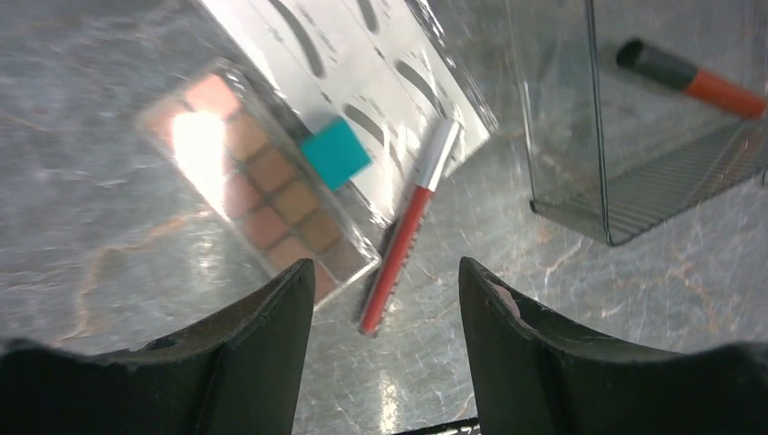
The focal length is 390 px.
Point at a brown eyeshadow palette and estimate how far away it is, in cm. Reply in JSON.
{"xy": [257, 195], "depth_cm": 20.0}
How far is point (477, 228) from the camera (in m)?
0.245
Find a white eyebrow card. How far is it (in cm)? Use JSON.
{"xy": [361, 63], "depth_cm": 20.1}
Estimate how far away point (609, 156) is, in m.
0.260
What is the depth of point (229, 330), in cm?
8.2
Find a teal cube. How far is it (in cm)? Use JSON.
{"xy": [334, 151], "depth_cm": 18.3}
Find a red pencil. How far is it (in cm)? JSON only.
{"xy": [405, 239], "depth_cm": 22.0}
